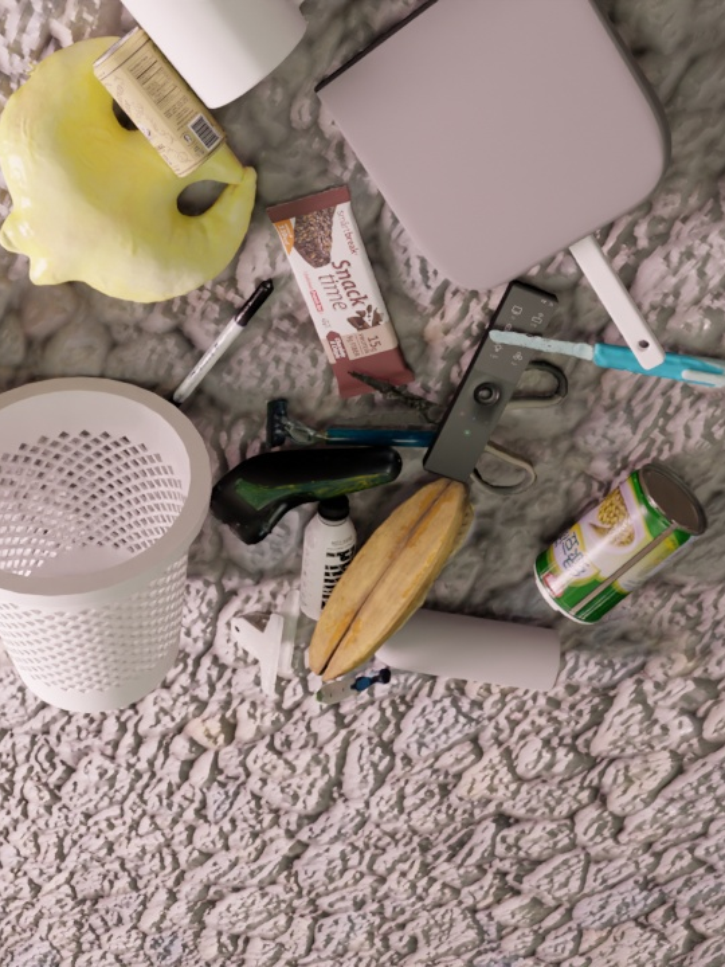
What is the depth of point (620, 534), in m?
0.890
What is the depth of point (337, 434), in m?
0.893
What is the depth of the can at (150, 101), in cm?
71.4
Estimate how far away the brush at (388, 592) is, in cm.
94.8
